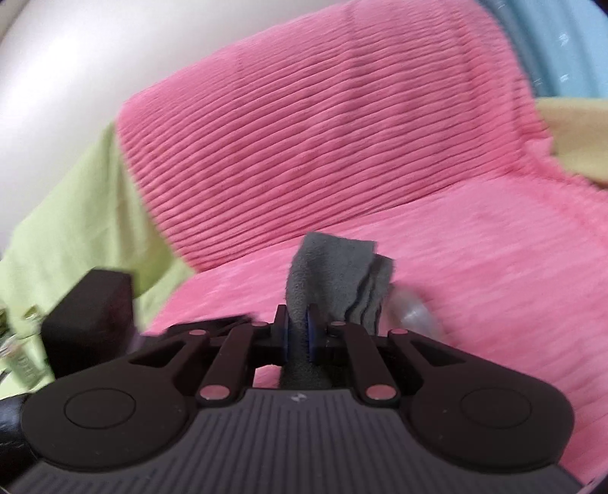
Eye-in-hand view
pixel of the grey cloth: column 334, row 274
